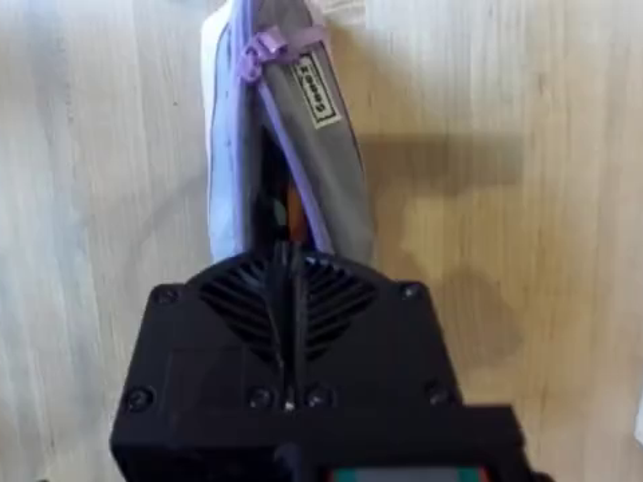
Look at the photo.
camera-to-pixel [383, 141] distance - 0.301 metres
nearer the camera, pixel [204, 363] or pixel [224, 147] - Pixel [204, 363]
pixel [335, 229] vs pixel [351, 67] nearer - Pixel [335, 229]
distance camera to pixel [594, 257] - 0.314 metres
measured depth of pixel [405, 40] - 0.291 metres
line length pixel [351, 67] to pixel [224, 147] - 0.122 metres
dist pixel [405, 40] to pixel [335, 229] - 0.140 metres
spatial distance pixel [383, 141] to pixel [594, 257] - 0.148 metres
